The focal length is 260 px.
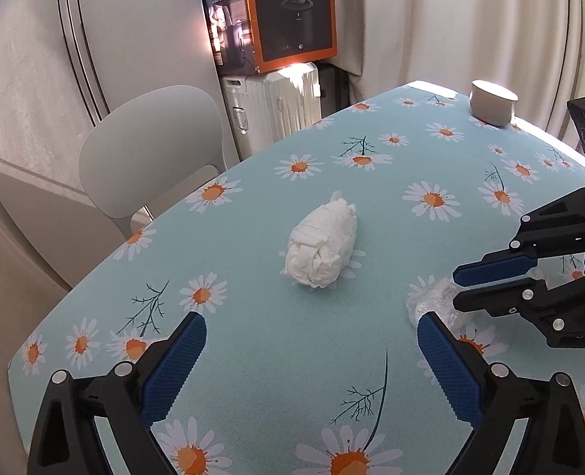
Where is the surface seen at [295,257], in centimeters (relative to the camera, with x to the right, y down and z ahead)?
(0.2, 1.3, 17.1)

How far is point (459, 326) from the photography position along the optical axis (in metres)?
0.152

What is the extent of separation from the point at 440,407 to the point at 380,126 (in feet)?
1.201

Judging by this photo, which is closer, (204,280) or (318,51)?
(204,280)

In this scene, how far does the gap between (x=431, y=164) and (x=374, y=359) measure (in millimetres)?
241

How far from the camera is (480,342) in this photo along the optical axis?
14.0 cm

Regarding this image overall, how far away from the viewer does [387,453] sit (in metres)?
0.107

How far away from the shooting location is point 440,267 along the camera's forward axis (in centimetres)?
18.7

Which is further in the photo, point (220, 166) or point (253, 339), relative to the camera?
point (220, 166)

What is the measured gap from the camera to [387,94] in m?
0.460

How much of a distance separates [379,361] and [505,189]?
0.859 feet

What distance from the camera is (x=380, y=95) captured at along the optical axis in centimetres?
45.6

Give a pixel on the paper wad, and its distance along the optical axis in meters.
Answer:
[322, 245], 0.168 meters

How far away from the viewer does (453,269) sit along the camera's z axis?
0.184 m

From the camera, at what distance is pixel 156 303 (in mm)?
198

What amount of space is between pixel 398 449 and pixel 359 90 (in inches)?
51.63

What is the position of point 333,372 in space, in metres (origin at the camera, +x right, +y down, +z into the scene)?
(0.025, 0.084, 0.149)

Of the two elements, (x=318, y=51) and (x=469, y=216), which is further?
(x=318, y=51)
